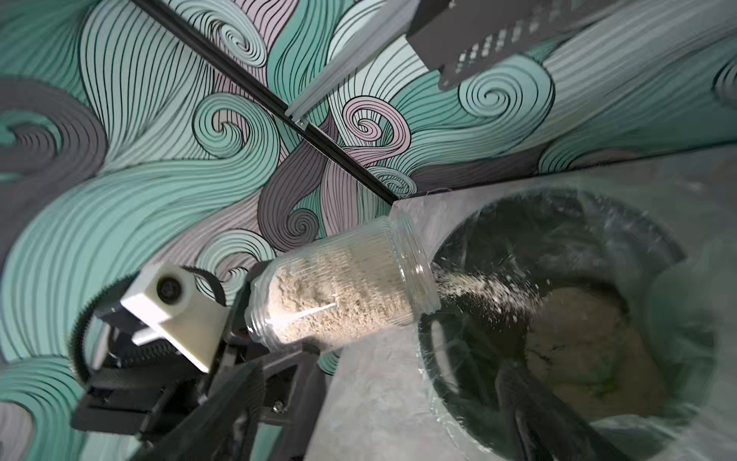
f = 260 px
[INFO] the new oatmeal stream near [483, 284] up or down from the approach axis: down
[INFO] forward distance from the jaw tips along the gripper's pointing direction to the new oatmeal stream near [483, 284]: 20.0 centimeters
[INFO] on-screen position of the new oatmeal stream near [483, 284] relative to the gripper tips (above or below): above
